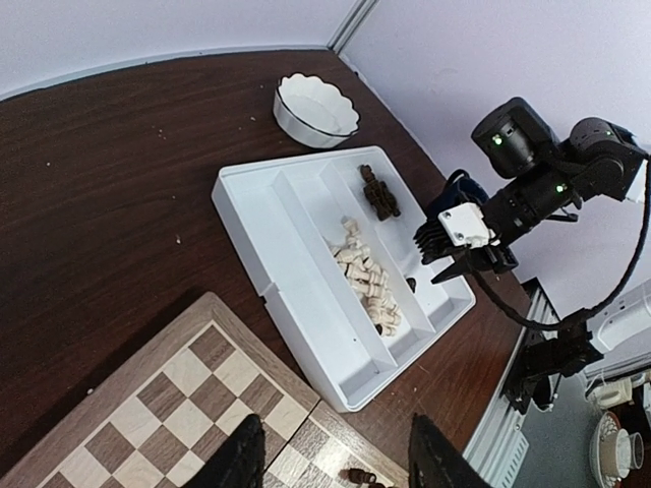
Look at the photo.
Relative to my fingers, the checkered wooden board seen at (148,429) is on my left.
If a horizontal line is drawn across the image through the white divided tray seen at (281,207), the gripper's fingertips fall below it.
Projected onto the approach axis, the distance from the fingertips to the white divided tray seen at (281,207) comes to 0.325 m.
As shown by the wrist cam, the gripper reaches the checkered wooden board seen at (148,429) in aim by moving down.
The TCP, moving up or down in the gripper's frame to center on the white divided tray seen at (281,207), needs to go 0.030 m down.
